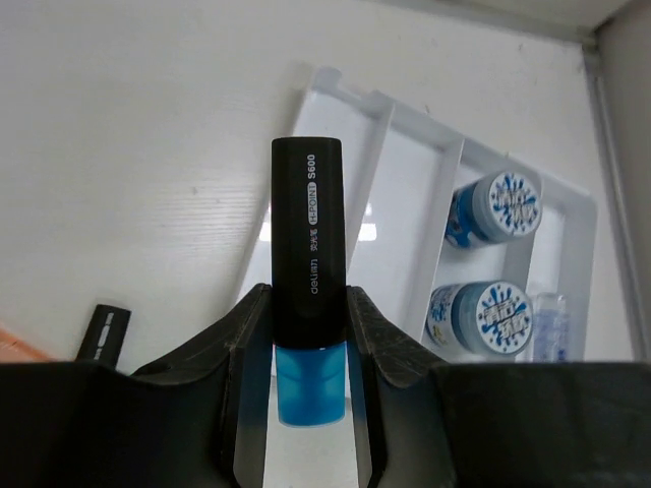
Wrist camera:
- more distant of the surface at (257, 102) / the surface at (45, 255): surface at (257, 102)
- the surface at (24, 455) distance to camera (cm): 3.0
- far object the surface at (99, 280) vs the surface at (580, 49): surface at (580, 49)
- farther of the surface at (32, 121) and the surface at (599, 147): surface at (599, 147)
- distance the surface at (99, 280) to the surface at (580, 49) (cm): 63.8
- estimated 3D distance, the surface at (599, 147) to the surface at (45, 255) (cm): 62.1
- distance the surface at (32, 121) to the surface at (257, 102) (cm): 17.2
